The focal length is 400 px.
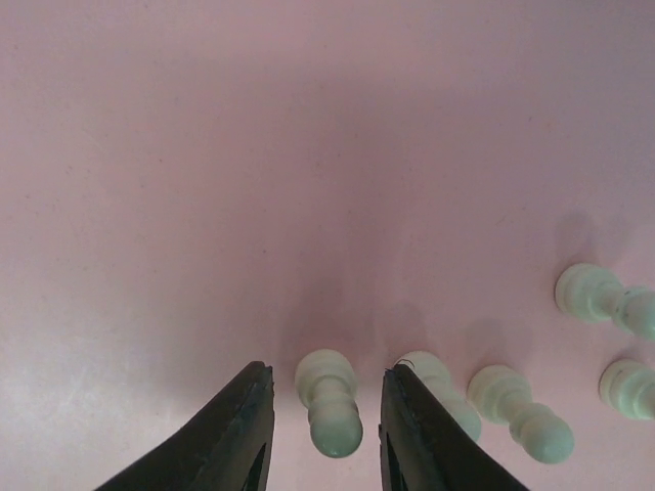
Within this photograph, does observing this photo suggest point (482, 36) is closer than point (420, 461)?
No

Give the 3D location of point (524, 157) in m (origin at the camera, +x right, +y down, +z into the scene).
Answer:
(0.052, -0.023, 0.106)

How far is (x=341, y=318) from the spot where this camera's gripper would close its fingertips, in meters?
0.018

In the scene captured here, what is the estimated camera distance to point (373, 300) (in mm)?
107

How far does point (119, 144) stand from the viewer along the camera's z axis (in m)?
0.092

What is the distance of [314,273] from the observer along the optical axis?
104 mm

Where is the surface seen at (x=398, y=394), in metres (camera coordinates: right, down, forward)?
(0.014, 0.030, 0.079)

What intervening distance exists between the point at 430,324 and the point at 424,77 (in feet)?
0.212

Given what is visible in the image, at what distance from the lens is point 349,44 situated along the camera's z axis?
0.095 meters

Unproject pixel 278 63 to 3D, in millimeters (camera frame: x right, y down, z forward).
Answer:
(-12, -43, 94)

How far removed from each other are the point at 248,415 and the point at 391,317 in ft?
0.156

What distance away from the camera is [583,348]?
0.118m

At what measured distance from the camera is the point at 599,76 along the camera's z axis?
0.105m

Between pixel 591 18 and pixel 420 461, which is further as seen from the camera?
pixel 591 18

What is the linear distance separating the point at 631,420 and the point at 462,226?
87mm

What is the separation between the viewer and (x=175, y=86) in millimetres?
92

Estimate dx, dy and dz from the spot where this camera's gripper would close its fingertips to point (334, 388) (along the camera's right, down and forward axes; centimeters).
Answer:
(0.0, -0.1, -0.3)

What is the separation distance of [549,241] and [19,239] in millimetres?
135

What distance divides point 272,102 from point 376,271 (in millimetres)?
49

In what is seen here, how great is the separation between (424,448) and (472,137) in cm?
7.5

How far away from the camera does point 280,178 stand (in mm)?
99

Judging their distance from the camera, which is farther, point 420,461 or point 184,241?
point 184,241

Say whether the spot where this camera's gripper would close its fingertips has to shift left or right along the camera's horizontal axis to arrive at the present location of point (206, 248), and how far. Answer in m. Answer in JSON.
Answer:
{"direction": "left", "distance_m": 0.031}

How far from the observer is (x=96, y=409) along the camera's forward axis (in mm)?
102

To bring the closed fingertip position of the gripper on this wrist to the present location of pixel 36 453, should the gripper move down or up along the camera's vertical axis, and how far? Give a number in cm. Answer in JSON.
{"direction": "down", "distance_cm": 2.0}
